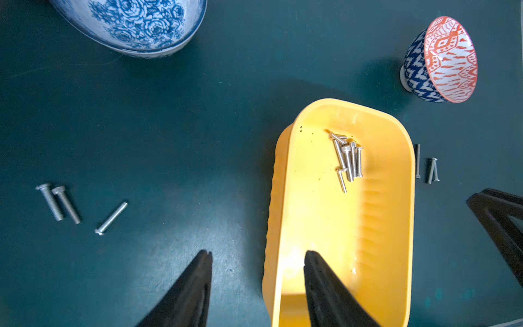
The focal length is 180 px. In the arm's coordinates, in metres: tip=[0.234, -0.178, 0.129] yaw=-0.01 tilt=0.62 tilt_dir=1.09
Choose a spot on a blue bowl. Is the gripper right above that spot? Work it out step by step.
Blue bowl: pixel (146, 29)
Where the gripper would land: (227, 214)
Gap right in the image ≈ -0.084 m
Gap up in the image ≈ 0.178 m
Image right, in the arm's axes = (cos(yaw), sin(yaw)) = (cos(-0.01), sin(-0.01)) = (1.000, -0.010)
Image up, in the arm's axes = (-sin(yaw), cos(yaw)) = (0.010, 1.000)
Move = gap right · image right + gap up · image up = -0.084 · (1.000, -0.010) + 0.178 · (0.010, 1.000) = (-0.082, 0.179) m
Target = tip + move = (0.234, -0.178) + (-0.082, 0.179) = (0.152, 0.001) m
Length of the move = √((-0.082)² + 0.179²) = 0.197 m
Lined up (within 0.02 m)? 0.197 ≥ 0.02, so no
